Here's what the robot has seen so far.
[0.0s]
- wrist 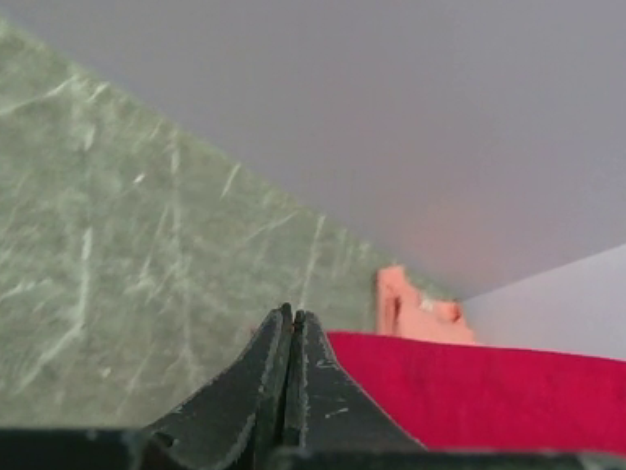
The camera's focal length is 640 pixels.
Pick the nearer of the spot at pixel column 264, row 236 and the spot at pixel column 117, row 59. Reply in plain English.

The spot at pixel column 117, row 59, it seems.

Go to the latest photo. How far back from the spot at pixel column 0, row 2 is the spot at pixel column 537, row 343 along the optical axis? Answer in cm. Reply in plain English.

Approximately 38.9 cm.

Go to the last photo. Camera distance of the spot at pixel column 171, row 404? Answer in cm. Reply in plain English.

Around 56.5 cm.

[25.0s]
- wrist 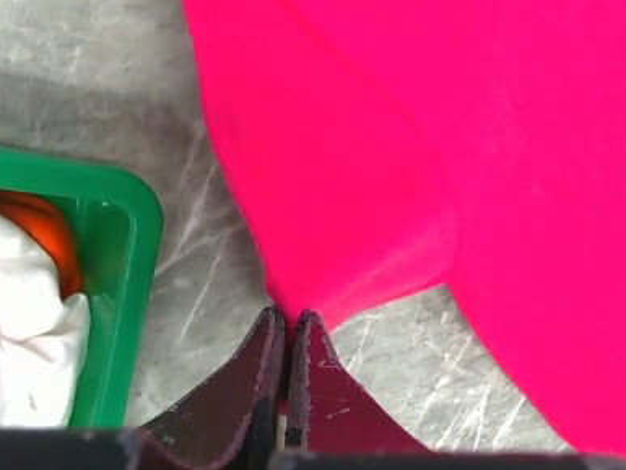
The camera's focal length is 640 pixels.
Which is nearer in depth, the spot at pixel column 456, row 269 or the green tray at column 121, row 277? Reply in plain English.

Closer: the green tray at column 121, row 277

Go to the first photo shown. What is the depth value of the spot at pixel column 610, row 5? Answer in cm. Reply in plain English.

About 57.1 cm.

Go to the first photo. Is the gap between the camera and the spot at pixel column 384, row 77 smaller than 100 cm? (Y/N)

Y

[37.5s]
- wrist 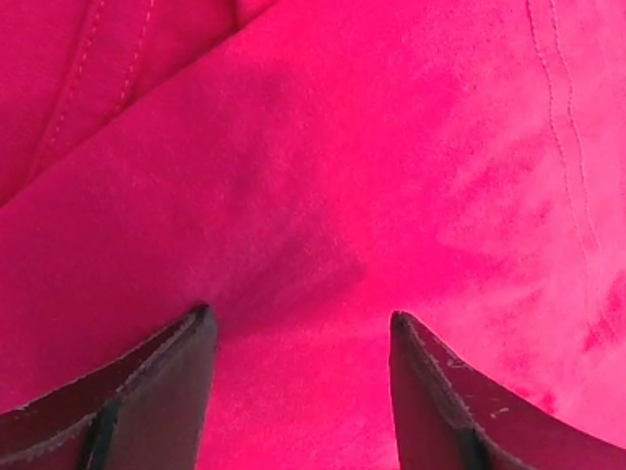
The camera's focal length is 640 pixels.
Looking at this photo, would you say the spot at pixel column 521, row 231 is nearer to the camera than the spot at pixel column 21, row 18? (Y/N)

N

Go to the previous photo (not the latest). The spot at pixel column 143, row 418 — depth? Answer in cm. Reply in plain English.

It's roughly 31.2 cm from the lens.

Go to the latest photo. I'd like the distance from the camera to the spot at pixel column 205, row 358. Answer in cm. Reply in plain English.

Somewhere near 14.1 cm.

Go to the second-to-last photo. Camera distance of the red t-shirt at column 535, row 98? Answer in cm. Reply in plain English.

Roughly 36.8 cm from the viewpoint.

